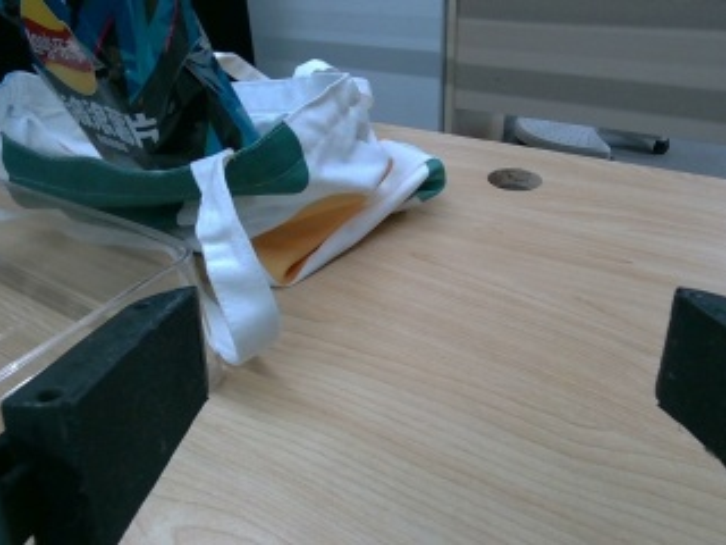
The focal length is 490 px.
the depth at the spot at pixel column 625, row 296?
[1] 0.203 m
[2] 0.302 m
[2] 0.302 m
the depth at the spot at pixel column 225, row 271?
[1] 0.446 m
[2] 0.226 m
[2] 0.226 m
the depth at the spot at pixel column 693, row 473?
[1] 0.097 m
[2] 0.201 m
[2] 0.201 m
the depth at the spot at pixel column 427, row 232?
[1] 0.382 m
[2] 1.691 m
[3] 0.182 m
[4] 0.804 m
[1] 0.382 m
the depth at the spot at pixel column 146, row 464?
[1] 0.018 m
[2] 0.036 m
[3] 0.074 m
[3] 0.074 m
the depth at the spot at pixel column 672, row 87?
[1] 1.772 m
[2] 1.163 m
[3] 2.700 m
[2] 1.163 m
